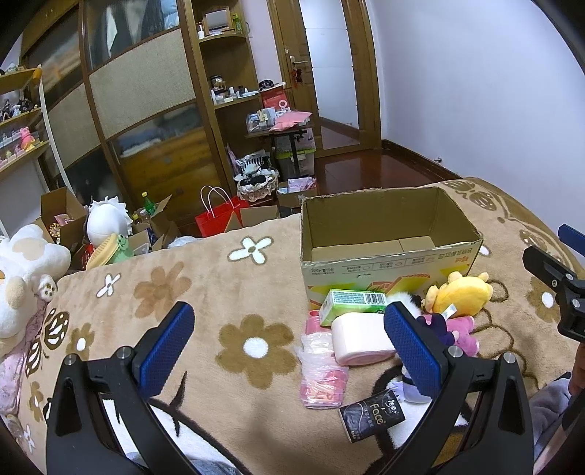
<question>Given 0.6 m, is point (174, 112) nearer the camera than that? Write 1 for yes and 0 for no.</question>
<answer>0</answer>
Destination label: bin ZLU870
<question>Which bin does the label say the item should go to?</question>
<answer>It should go to bin ZLU870.</answer>
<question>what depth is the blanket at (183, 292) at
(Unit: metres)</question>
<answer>about 0.379 m</answer>
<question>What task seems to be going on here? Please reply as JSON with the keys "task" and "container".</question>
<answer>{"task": "apparently picking up or packing assorted items", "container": "open cardboard box"}</answer>
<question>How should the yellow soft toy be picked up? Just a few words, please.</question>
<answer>Squeeze gently around its body.</answer>
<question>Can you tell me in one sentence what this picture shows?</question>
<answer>A black gripper with blue-padded fingers is held over a bed with a flower-patterned blanket, where an open box sits beside soft toys and small packages in a cluttered room.</answer>
